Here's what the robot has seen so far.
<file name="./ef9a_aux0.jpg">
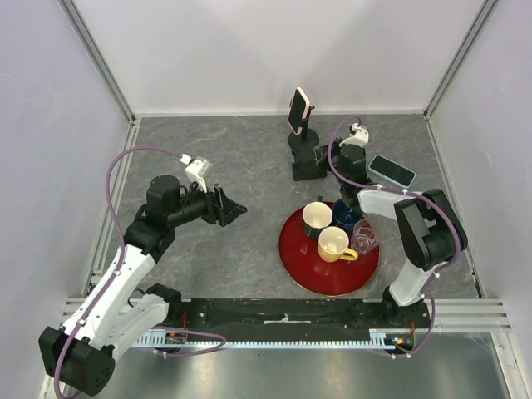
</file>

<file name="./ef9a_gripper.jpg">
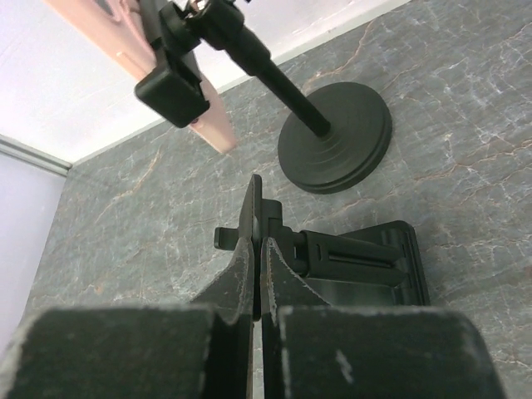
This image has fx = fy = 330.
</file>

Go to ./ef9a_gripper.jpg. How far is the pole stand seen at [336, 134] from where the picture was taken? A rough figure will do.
290 millimetres.
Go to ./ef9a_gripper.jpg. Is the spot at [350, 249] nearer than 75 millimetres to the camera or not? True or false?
False.
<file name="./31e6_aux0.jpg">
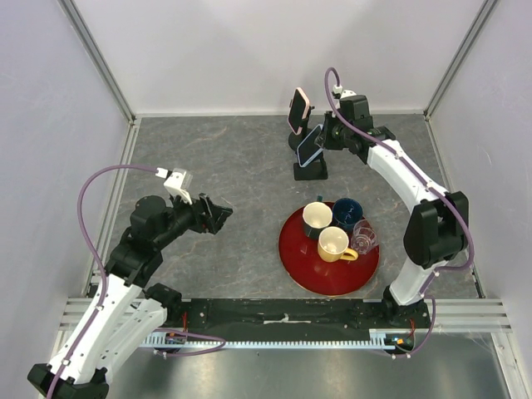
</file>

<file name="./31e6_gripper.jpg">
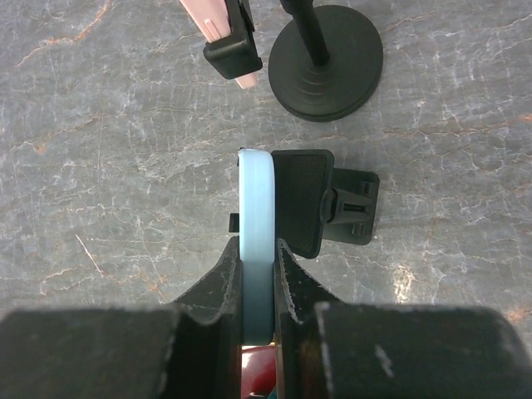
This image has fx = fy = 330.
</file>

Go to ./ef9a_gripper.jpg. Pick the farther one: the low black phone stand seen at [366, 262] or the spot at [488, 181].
The spot at [488, 181].
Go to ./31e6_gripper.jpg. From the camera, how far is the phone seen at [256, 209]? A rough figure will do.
113 millimetres.
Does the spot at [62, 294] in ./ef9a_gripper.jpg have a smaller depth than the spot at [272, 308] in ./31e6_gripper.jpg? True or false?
False.
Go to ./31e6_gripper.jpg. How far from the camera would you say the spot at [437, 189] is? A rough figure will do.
293 millimetres.
